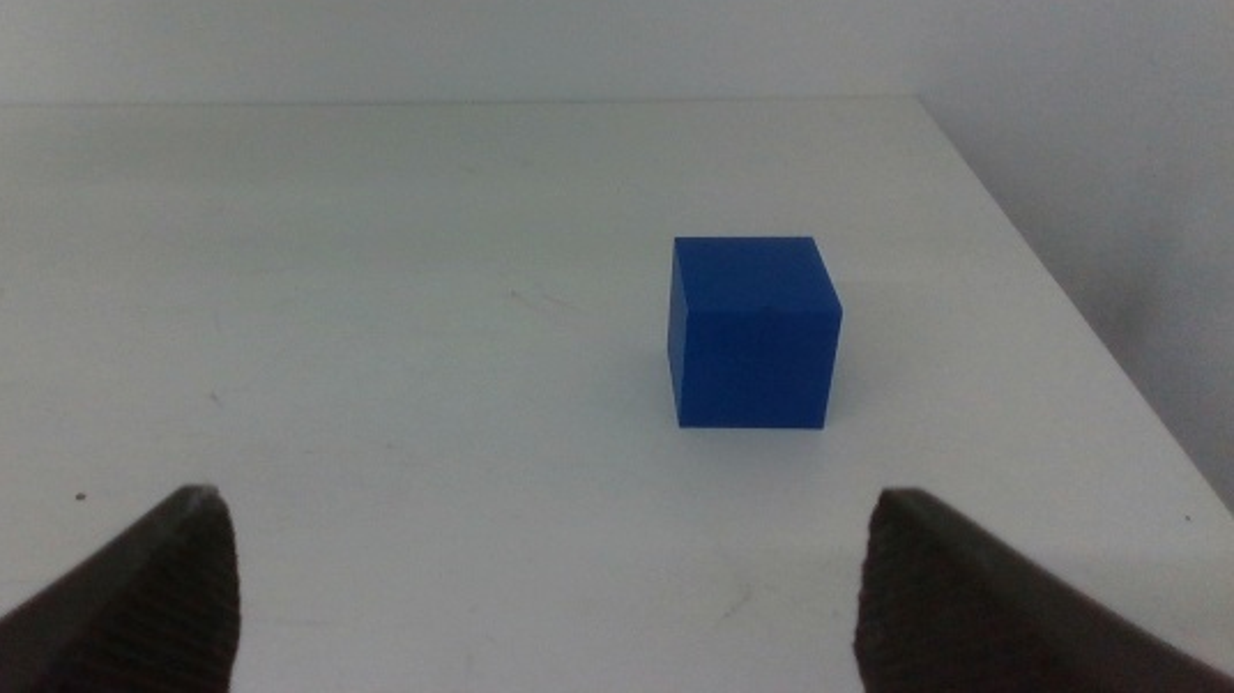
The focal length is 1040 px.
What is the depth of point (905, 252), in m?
0.481
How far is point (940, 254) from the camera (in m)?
0.478
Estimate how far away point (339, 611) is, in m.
0.312
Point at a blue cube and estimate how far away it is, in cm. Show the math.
Pixel: (753, 332)
Endpoints: (753, 426), (756, 237)
Apparent size = sqrt((756 - 753)**2 + (426 - 237)**2) = 189 px
True size ~ 6.9 cm
Depth = focal length * true size / apparent size = 1040 * 6.9 / 189 = 38.0 cm
